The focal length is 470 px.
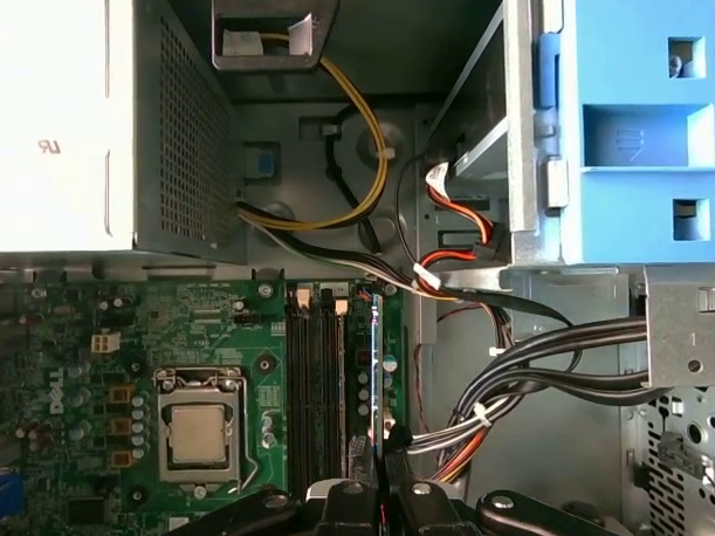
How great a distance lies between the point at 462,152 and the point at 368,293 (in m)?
0.096

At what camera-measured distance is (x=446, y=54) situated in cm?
21.6

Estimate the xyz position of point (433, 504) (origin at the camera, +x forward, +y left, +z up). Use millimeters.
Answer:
(95, -16, -49)

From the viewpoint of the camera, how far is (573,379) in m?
0.189

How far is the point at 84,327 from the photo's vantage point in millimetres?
264

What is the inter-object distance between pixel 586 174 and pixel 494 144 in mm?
52

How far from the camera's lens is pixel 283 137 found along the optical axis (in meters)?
0.283

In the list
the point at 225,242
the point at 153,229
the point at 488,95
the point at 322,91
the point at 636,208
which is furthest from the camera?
the point at 322,91

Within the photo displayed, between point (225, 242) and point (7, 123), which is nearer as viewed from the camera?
point (7, 123)

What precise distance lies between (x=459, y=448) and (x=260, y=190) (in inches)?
7.17

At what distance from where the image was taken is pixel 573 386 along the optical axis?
18.8 cm

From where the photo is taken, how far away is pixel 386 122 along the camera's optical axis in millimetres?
285

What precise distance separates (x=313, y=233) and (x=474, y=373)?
13.2cm

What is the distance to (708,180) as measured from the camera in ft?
0.400

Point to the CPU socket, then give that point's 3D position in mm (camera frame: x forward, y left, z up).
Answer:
(200, 435), at (259, 89, -96)

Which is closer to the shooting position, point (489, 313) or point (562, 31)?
point (562, 31)

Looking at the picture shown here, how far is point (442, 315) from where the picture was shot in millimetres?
286

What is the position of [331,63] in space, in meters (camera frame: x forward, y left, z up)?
(0.208, 0.012, 0.091)

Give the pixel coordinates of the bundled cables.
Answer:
(537, 362)
